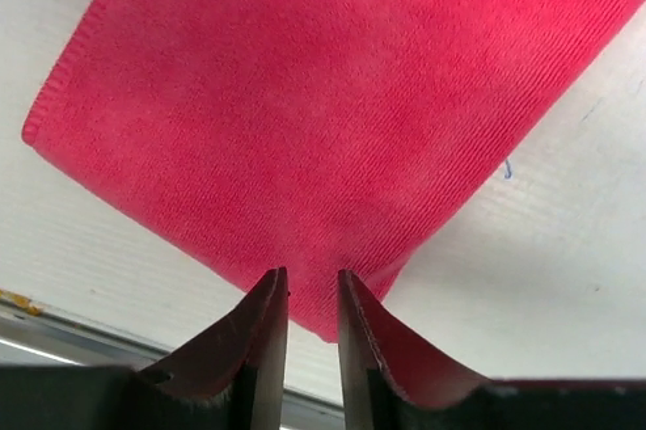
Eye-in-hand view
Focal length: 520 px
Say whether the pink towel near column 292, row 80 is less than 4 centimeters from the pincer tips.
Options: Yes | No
No
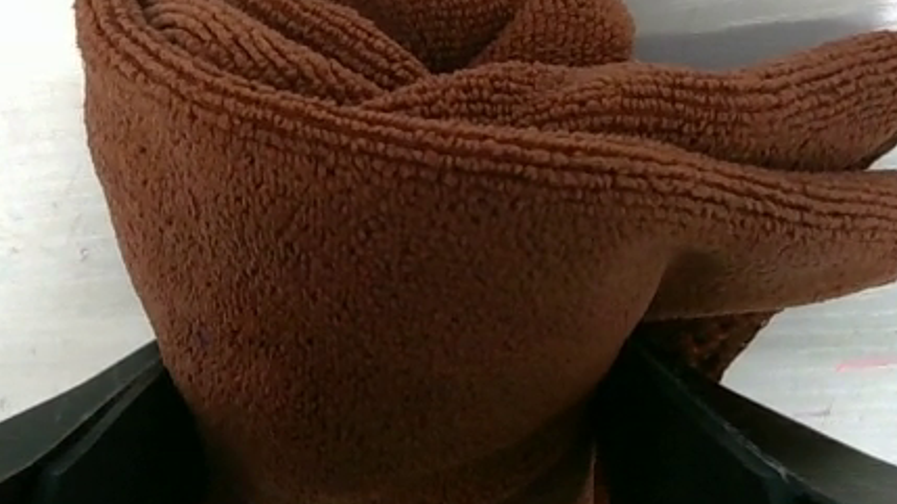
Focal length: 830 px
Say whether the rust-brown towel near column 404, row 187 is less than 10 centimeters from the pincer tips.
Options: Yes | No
Yes
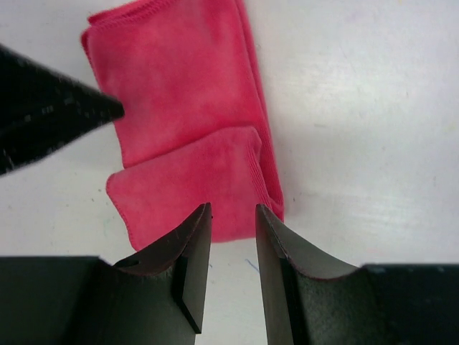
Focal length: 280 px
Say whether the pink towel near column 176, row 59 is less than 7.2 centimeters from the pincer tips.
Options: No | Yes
No
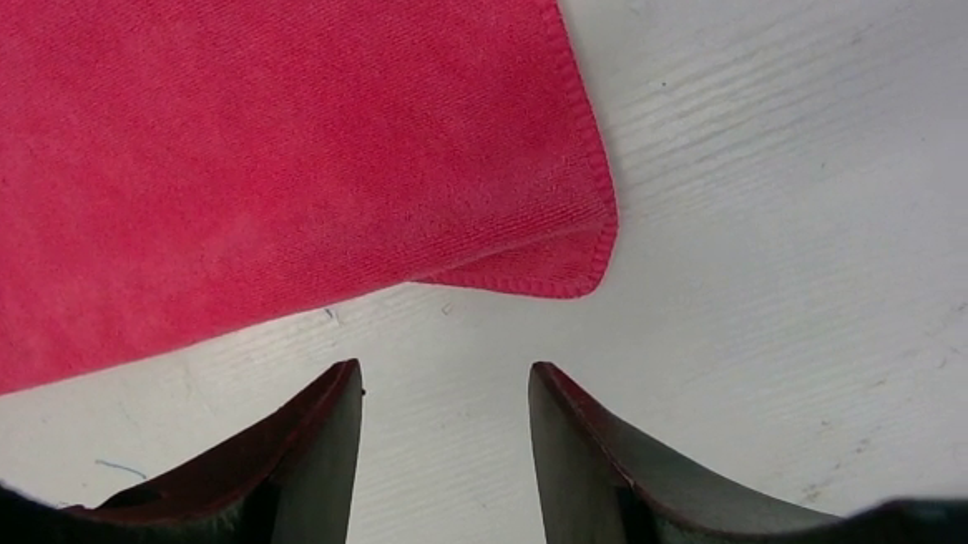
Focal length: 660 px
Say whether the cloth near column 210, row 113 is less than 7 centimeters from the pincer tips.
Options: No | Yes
No
